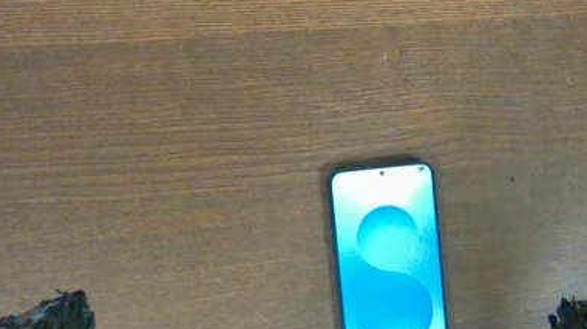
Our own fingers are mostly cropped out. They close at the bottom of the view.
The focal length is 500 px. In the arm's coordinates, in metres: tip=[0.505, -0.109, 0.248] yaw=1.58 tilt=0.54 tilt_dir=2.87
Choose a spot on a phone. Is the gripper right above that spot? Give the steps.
Phone: at (383, 196)
Where the gripper would land: (267, 215)
Error right in the picture: about 0.080 m
Error up in the picture: about 0.013 m
Picture right, in the arm's axes = (cos(yaw), sin(yaw)) = (cos(1.58), sin(1.58)) = (-0.009, 1.000)
Picture up, in the arm's axes = (-sin(yaw), cos(yaw)) = (-1.000, -0.009)
Move = error right * picture right + error up * picture up = 0.080 * (-0.009, 1.000) + 0.013 * (-1.000, -0.009) = (-0.014, 0.080) m
Target = tip + move = (0.505, -0.109) + (-0.014, 0.080) = (0.491, -0.029) m
Length of the move = sqrt((-0.014)^2 + 0.080^2) = 0.081 m
Lined up (within 0.02 m)? 0.081 >= 0.02, so no
